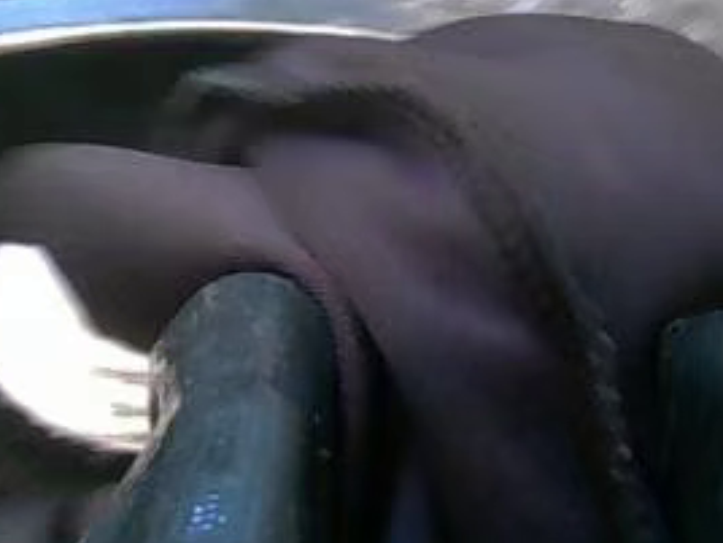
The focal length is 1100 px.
1. Estimate how far from the lens point 52,420 is. (in inches) Format: JSON
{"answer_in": 5.4}
2. Estimate how far from the lens point 214,376 is. (in inches) Format: JSON
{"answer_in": 3.1}
3. Estimate how far from the lens point 365,493 is. (in inches) Format: JSON
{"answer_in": 3.5}
4. Estimate how far from the lens point 192,452 is. (in inches) Format: JSON
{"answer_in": 2.7}
5. Estimate how far from the lens point 165,466 is. (in inches) Format: JSON
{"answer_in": 2.7}
6. Estimate how far from the lens point 673,166 is. (in inches) Format: JSON
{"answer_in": 3.8}
7. How far away does point 303,249 sit from the point where this was shot, in inches? Format: JSON
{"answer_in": 3.8}
